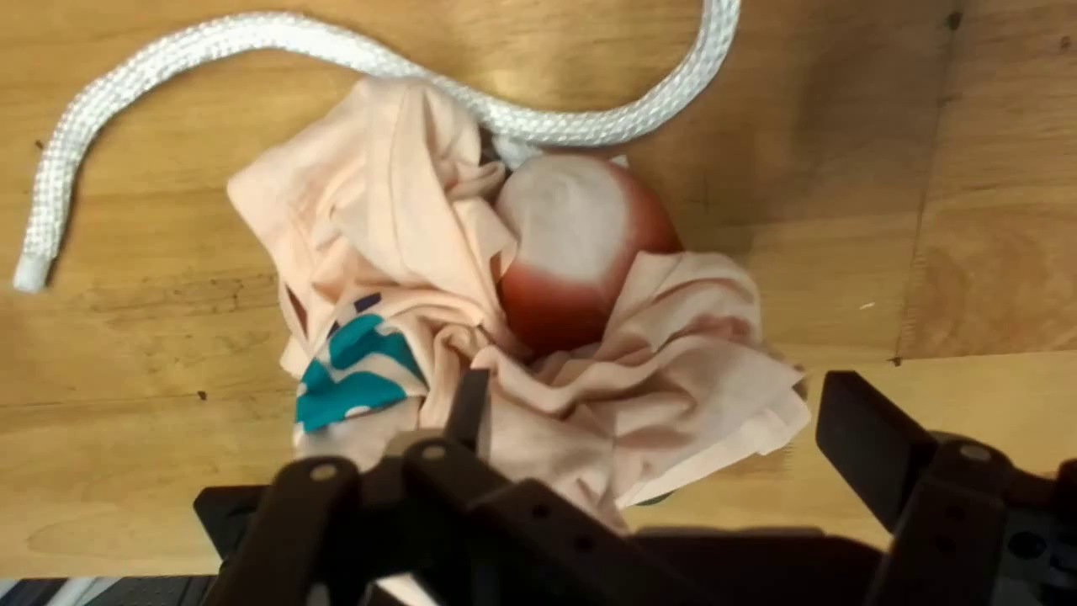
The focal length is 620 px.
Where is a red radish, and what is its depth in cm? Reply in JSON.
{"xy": [581, 211], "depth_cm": 21.8}
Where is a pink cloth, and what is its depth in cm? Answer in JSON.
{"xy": [633, 411], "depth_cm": 18.9}
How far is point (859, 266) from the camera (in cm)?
27.5
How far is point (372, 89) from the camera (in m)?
0.219
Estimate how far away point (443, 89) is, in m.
0.245
